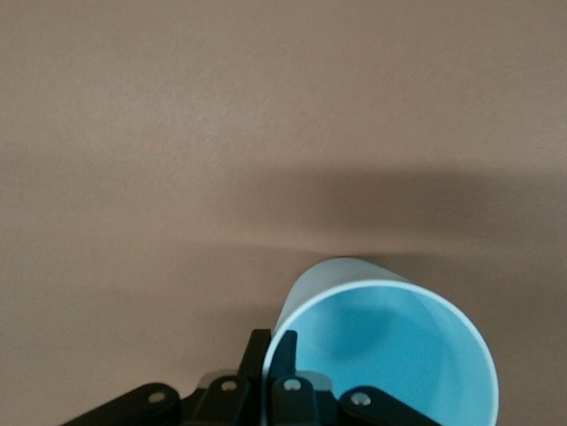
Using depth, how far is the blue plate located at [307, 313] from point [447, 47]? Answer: I don't see a blue plate.
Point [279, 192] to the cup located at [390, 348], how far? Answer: I get 9.4 cm.
